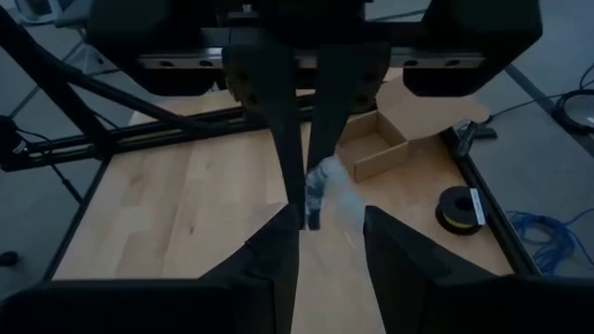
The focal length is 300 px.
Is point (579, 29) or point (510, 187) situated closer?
point (510, 187)

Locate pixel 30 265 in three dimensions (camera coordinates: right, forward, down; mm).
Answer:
(-1228, 1359, 448)

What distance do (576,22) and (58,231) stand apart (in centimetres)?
332.3

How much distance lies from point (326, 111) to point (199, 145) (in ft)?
1.956

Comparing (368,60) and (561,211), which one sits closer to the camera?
(368,60)

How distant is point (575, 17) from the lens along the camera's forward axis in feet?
6.635

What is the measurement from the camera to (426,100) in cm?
55.1

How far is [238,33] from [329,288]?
0.379 metres

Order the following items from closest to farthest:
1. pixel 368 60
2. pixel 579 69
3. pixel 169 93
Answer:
pixel 368 60
pixel 169 93
pixel 579 69

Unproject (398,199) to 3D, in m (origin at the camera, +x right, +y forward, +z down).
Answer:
(0.166, 0.502, 0.054)

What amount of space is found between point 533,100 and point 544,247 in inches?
34.71

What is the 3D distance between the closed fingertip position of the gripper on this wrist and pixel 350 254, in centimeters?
36.7

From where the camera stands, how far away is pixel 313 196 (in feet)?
0.433

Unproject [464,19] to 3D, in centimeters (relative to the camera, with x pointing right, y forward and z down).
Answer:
(6.5, 11.6, -5.8)

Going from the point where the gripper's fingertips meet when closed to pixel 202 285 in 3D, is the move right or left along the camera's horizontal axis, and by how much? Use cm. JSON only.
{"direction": "left", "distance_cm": 2.2}

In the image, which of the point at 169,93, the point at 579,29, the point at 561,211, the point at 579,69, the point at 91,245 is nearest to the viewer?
the point at 169,93

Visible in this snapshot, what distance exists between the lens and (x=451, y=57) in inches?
5.50

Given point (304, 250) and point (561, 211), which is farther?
point (561, 211)

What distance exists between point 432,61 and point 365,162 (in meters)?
0.369

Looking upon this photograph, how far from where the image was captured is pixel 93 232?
562mm

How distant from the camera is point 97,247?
1.764ft

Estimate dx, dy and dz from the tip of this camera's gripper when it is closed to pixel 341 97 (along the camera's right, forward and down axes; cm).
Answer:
(0.7, 1.9, -4.8)

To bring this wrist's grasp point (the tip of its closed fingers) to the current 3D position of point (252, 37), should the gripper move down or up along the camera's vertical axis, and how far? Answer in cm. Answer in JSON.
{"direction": "up", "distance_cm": 7.5}

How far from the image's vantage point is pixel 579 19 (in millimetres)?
2000

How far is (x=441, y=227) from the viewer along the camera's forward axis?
0.457 meters

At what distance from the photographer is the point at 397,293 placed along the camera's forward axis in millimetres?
72

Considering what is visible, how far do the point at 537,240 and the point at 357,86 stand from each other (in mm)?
1329
